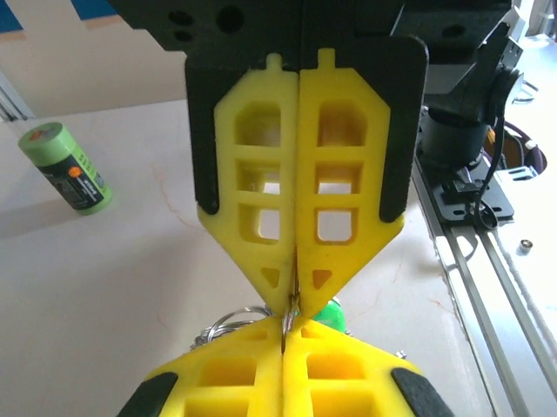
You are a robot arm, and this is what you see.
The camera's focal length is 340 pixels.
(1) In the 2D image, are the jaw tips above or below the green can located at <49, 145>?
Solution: In the 2D image, the jaw tips are below the green can located at <49, 145>.
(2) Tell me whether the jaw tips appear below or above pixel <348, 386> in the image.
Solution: The jaw tips appear above pixel <348, 386> in the image.
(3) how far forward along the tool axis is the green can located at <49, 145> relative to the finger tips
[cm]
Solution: Around 28.1 cm forward.
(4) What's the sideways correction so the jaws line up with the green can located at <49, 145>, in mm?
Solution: My estimate is 247 mm left.
